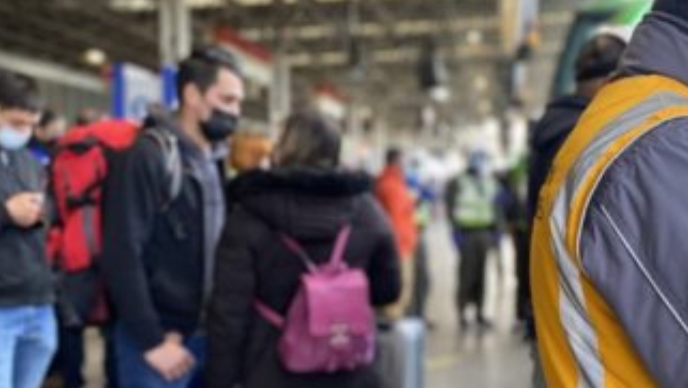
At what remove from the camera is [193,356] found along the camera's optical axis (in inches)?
116

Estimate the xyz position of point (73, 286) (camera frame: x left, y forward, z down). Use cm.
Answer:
(96, 322, 33)

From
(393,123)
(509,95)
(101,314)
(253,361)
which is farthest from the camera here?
(393,123)

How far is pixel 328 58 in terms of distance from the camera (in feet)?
114

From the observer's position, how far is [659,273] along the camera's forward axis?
106 centimetres

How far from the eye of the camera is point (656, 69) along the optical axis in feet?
3.96

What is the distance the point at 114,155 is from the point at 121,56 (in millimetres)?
28695

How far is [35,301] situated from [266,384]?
1.32m

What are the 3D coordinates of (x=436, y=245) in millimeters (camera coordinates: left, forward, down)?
(-2565, 24004, 1426)

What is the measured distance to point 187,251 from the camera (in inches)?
116

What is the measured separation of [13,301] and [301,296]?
4.56 ft

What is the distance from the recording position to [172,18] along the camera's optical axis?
49.8 ft

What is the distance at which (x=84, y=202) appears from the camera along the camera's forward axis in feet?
11.2

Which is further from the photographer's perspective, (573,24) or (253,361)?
(573,24)

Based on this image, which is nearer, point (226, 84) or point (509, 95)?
point (226, 84)

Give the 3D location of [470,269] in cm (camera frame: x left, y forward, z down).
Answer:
(-131, 892, 77)

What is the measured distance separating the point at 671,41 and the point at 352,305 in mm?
1595

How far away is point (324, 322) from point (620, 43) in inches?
50.8

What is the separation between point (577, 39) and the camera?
6917 mm

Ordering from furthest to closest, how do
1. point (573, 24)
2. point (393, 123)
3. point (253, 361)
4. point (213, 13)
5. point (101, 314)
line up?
point (393, 123)
point (213, 13)
point (573, 24)
point (101, 314)
point (253, 361)

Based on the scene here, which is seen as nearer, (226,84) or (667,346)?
(667,346)

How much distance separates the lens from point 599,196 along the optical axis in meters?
1.12

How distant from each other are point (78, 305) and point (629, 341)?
2485 millimetres
